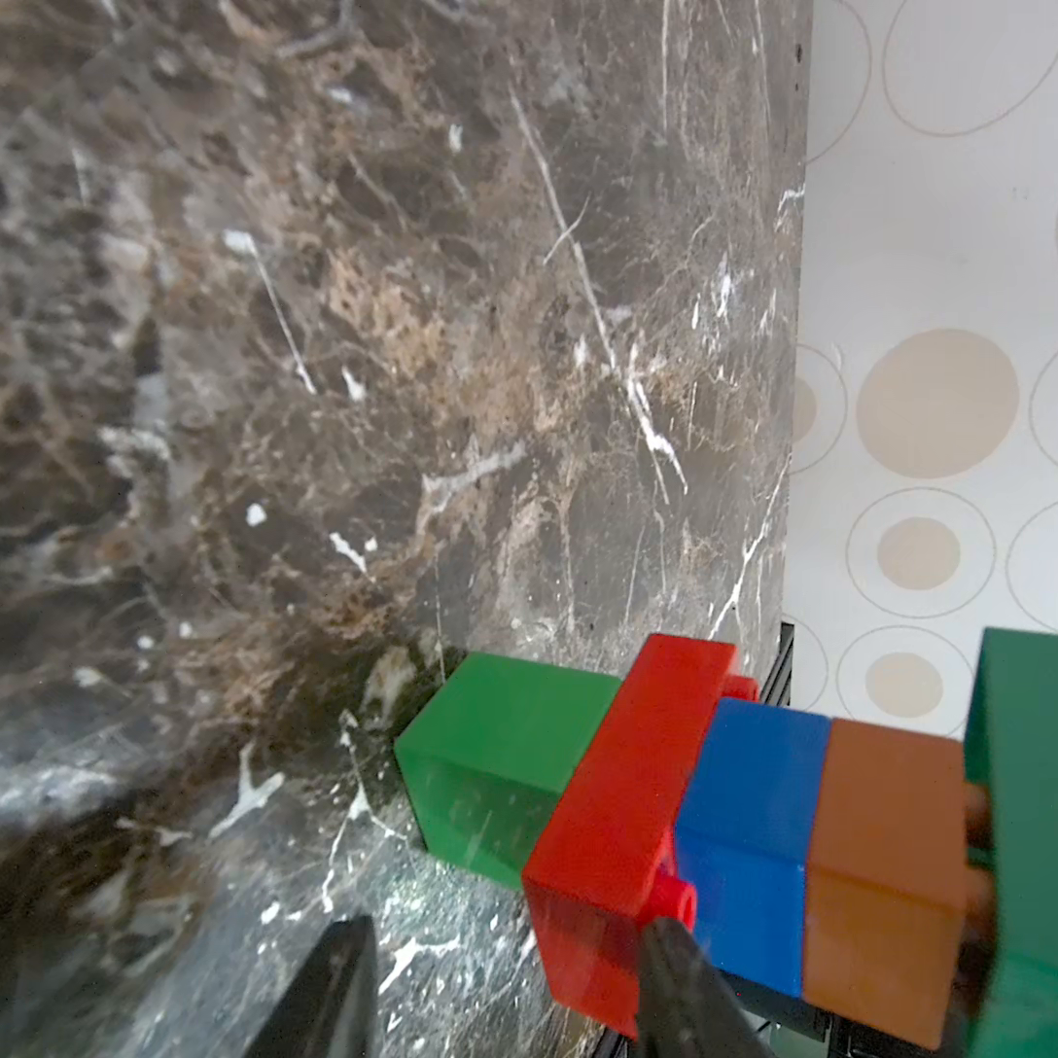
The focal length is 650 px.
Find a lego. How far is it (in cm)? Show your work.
Position in the image: (486, 751)
Opposite edges: (436, 856), (533, 662)
Apparent span = sqrt((533 - 436)**2 + (856 - 662)**2) = 217 px
Physical span ~ 4.5 cm
Depth = focal length * physical span / apparent span = 650 * 4.5 / 217 = 13.5 cm
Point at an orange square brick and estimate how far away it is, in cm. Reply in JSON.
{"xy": [882, 937], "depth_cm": 9.2}
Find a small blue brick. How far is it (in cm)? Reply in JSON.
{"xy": [746, 812], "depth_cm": 10.3}
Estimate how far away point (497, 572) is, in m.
0.162
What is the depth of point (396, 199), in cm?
12.1
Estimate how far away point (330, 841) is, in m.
0.122
